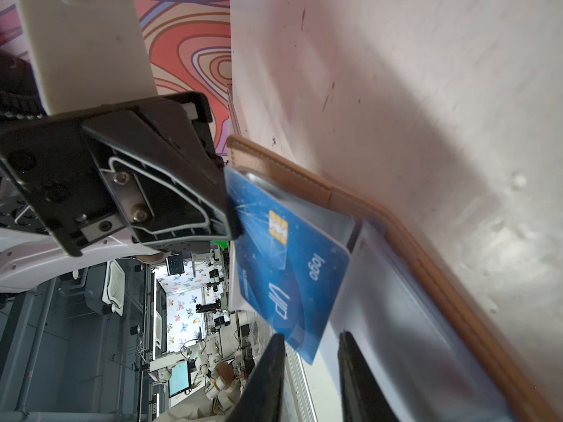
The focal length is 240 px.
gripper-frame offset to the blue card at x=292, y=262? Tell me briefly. It's 0.2 inches left, 1.0 inches up and 0.6 inches forward.
